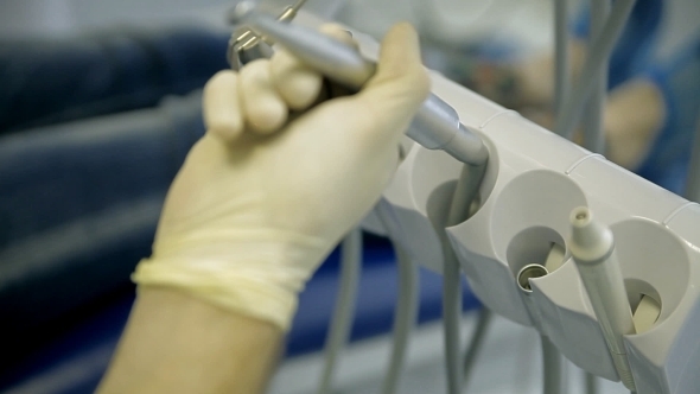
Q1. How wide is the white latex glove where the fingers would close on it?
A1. 94 mm

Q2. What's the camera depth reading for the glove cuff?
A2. 413 mm

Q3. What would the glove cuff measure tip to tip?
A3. 80 mm

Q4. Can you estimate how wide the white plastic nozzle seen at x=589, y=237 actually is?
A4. 19 mm

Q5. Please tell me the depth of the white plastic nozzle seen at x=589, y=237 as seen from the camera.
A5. 369 mm

